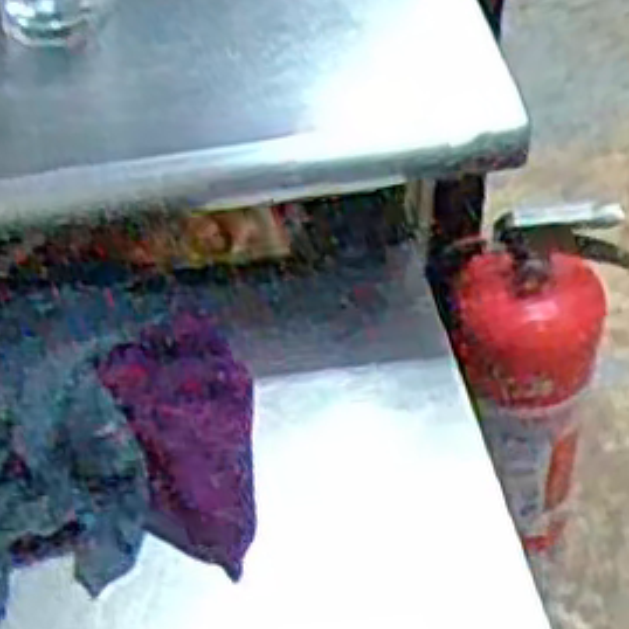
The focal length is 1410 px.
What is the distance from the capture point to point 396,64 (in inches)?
30.40

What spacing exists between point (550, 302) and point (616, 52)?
85.5cm

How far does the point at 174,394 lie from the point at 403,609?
158mm

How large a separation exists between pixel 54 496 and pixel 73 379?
61 millimetres

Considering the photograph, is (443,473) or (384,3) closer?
(443,473)

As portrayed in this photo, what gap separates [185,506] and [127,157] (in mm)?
174

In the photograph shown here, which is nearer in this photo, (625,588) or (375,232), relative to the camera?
(375,232)

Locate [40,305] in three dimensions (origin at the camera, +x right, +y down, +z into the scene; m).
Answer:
(-0.138, -0.005, 0.702)

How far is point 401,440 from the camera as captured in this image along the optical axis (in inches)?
28.70

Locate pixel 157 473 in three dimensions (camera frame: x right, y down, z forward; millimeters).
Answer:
(-76, 77, 675)

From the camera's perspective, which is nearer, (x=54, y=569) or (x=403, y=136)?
(x=54, y=569)

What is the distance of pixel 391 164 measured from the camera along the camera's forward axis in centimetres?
72.4

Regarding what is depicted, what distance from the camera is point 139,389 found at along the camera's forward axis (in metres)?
0.70

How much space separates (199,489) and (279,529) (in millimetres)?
43

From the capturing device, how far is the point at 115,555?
659 millimetres

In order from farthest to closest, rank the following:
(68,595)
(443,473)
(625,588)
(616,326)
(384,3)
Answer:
(616,326), (625,588), (384,3), (443,473), (68,595)

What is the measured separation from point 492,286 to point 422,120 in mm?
573

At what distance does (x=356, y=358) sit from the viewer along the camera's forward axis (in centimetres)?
76.5

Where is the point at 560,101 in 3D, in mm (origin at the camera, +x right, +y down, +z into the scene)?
(332, -289, 1976)

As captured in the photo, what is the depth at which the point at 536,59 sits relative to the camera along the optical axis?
2.03 m

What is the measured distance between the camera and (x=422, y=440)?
0.73 metres

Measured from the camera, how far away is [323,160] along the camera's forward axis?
718 millimetres

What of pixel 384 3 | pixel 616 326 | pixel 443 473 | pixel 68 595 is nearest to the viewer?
pixel 68 595
